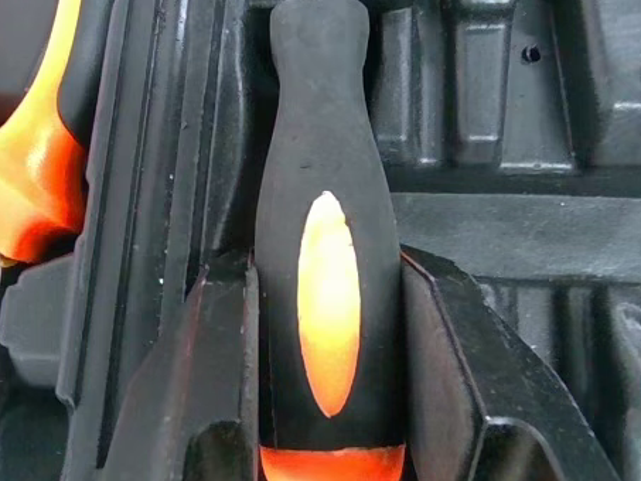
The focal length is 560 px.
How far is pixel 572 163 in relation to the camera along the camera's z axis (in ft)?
0.35

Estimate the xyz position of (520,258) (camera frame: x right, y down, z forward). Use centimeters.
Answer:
(3.7, 0.3, 10.6)

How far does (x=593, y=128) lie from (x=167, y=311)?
80mm

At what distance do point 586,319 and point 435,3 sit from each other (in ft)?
0.22

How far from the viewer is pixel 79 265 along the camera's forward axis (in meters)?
0.09

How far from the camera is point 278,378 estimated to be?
79mm

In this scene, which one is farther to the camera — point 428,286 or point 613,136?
point 613,136

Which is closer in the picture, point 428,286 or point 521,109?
point 428,286

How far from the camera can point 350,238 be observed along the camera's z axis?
8.0 cm

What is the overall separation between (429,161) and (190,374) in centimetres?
6.4

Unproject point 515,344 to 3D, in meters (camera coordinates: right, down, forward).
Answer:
(0.023, 0.012, 0.068)

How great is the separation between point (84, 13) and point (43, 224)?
0.04 meters

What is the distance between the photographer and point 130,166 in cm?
9.5

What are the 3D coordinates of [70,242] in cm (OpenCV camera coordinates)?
(-5.0, 0.0, 10.7)

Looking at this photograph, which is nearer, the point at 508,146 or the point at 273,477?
the point at 273,477

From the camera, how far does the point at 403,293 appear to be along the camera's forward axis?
0.08m

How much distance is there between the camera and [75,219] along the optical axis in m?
0.10

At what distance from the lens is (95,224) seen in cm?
9.2

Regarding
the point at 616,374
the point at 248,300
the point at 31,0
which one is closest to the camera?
the point at 248,300

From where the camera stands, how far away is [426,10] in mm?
112

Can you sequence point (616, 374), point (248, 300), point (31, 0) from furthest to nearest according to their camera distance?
point (31, 0), point (616, 374), point (248, 300)

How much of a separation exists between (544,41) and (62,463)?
120 mm
